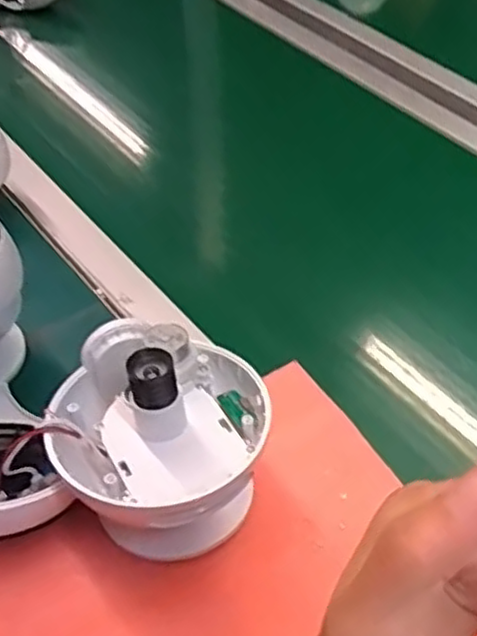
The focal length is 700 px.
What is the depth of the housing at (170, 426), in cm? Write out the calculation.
Endpoints: (156, 323), (156, 561)
Physical size ≈ 13.4 cm
Size in pixels = 561 - 323 = 238 px
Distance from the camera = focal length × physical size / size in pixels = 700 × 13.4 / 238 = 39.4 cm
